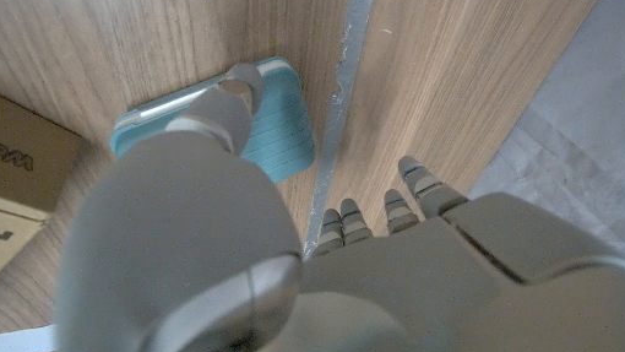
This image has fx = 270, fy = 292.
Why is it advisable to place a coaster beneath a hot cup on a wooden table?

A coaster protects the wooden finish from heat and moisture marks.

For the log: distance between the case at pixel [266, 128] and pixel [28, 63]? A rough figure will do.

About 13 cm

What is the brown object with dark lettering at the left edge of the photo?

The brown object appears to be a cardboard box.

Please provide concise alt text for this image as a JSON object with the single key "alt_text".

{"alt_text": "A grey robotic hand reaches over a wood-grain surface beside a teal object with rounded corners."}

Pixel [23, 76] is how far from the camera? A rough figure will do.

About 16 cm

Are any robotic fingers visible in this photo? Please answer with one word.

Yes

